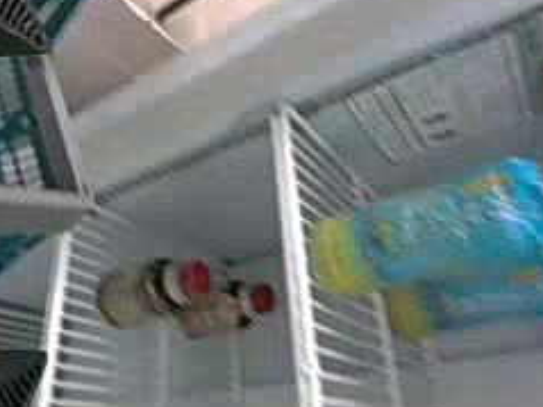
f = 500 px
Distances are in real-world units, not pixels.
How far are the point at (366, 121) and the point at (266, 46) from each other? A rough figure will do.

It comes to 14 centimeters.

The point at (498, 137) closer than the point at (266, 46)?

No.

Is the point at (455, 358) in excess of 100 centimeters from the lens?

No.

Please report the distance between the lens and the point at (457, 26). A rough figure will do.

It's roughly 39 centimeters from the lens.

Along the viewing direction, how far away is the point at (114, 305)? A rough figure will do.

Close to 52 centimeters.

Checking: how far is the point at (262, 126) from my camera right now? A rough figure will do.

48 centimeters or so.

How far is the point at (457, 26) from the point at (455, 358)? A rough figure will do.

Roughly 39 centimeters in a straight line.

